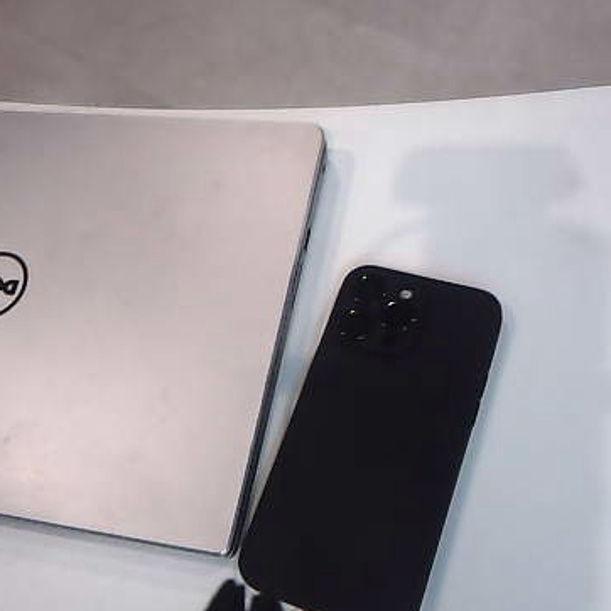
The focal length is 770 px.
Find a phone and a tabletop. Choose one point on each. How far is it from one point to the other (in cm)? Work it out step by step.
Phone: at (373, 446), depth ≈ 33.9 cm
Tabletop: at (567, 421), depth ≈ 34.3 cm
Gap in the image plane ≈ 8.7 cm
Depth gap = 34.3 - 33.9 = 0.4 cm
Total distance = √(gap in the image plane² + depth gap²) = √(8.7² + 0.4²) = 8.7 cm
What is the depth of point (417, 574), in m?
0.319
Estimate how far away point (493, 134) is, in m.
0.414
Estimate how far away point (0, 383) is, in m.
0.384
